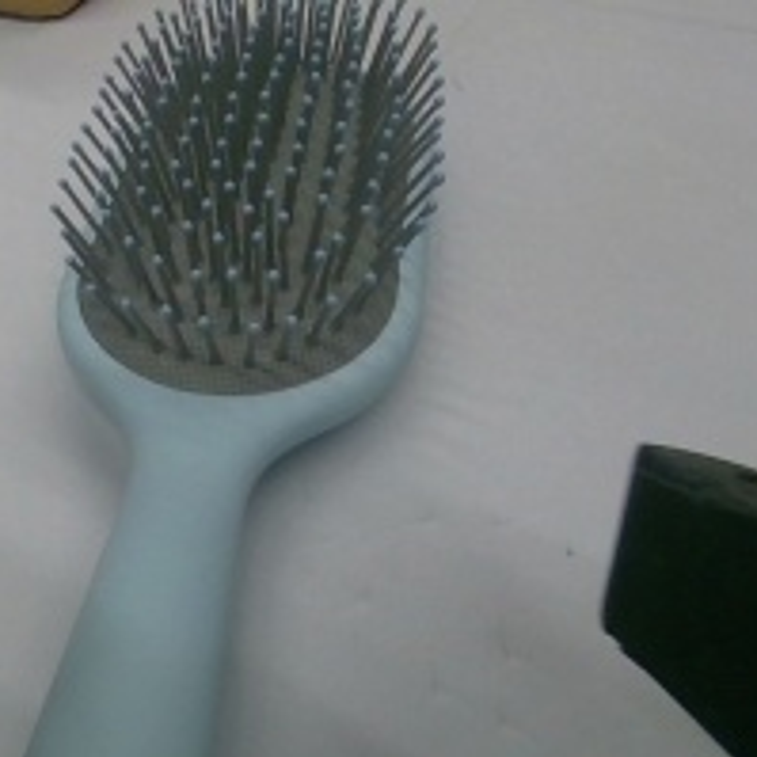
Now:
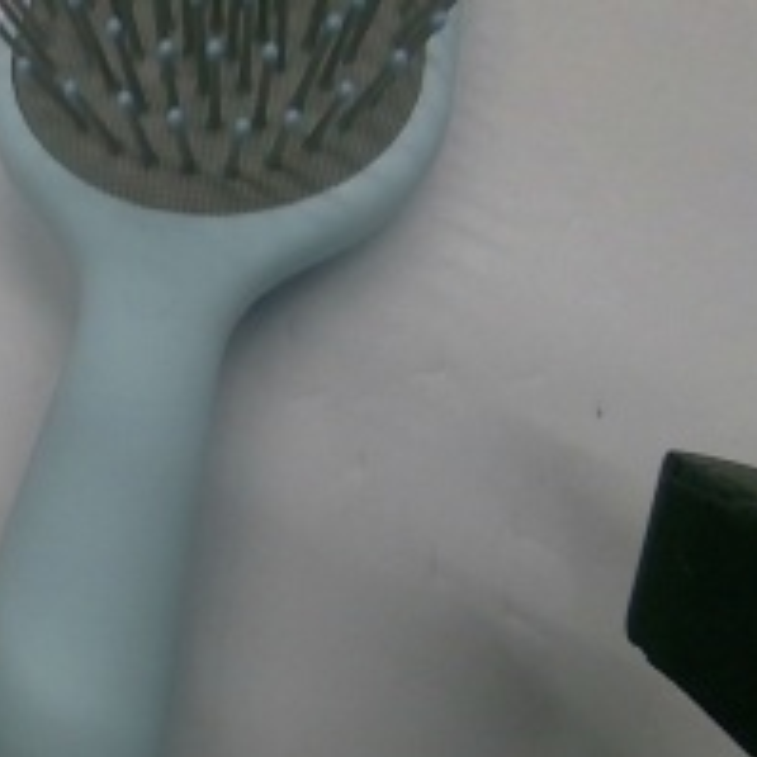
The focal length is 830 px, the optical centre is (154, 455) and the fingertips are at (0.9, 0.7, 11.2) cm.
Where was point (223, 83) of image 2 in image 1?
[240, 298]
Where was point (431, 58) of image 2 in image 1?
[403, 278]
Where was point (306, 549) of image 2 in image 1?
[321, 669]
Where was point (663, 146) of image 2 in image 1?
[605, 340]
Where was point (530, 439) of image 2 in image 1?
[511, 574]
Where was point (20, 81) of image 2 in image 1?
[85, 300]
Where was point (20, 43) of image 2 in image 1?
[86, 272]
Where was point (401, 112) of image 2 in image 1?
[382, 316]
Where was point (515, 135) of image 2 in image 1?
[480, 334]
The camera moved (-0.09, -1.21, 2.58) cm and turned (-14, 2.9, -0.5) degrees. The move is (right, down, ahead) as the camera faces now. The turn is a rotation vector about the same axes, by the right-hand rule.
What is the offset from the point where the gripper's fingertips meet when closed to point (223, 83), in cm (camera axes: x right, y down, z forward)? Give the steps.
Same point in image 1: (240, 298)
Lens distortion: small
With the camera's turn undone = (240, 298) rotated by (14, -2.9, 0.5) degrees = (205, 75)
Parallax in x = 205 - 223 = -18 px
Pixels from centre = 205 - 154 = 51 px
Depth = (focal length × move right - pixels from centre × move ahead) / parallax = (830 × (-0.09) - 51 × 2.58) / (-18) = (-74.7 - 131.58) / (-18) = -206.28 / (-18) = 11.5 cm
Right of the camera = (x - centre x) × depth / focal length = (223 - 154) × 11.5 / 830 = 1.0 cm
Down from the camera = (y - centre y) × depth / focal length = (83 - 455) × 11.5 / 830 = -5.2 cm
Offset = (right, down, depth) - fingertips = (1.0, -5.2, 11.5) - (0.9, 0.7, 11.2) = (0.1, -5.9, 0.3) cm
Between the fingers? no
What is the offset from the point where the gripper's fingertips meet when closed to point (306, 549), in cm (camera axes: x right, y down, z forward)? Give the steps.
Same point in image 1: (321, 669)
Lens distortion: small
With the camera's turn undone = (321, 669) rotated by (14, -2.9, 0.5) degrees = (272, 462)
Parallax in y = 462 - 549 = -87 px
Pixels from centre = 462 - 455 = 7 px
Depth = (focal length × move down - pixels from centre × move ahead) / parallax = (830 × (-1.21) - 7 × 2.58) / (-87) = (-1004.3 - 18.06) / (-87) = -1022.36 / (-87) = 11.8 cm
Right of the camera = (x - centre x) × depth / focal length = (306 - 154) × 11.8 / 830 = 2.2 cm
Down from the camera = (y - centre y) × depth / focal length = (549 - 455) × 11.8 / 830 = 1.3 cm
Offset = (right, down, depth) - fingertips = (2.2, 1.3, 11.8) - (0.9, 0.7, 11.2) = (1.3, 0.6, 0.6) cm
Between the fingers? yes
